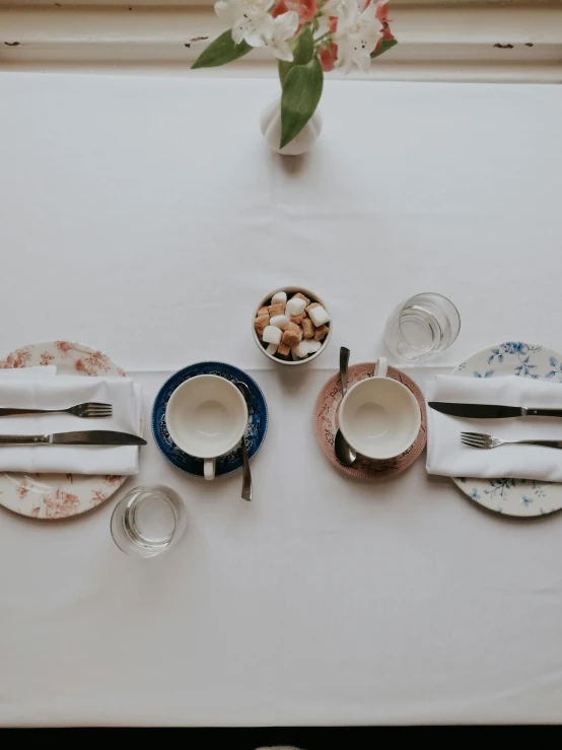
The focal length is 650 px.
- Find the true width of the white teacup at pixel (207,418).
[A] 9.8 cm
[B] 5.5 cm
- A
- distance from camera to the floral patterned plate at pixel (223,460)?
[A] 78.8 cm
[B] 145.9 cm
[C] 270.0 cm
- A
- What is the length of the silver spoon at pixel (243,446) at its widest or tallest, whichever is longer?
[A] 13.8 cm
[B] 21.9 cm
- A
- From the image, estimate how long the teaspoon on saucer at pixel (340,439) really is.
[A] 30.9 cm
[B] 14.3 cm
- B
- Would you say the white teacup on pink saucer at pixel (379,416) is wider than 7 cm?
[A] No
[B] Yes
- B
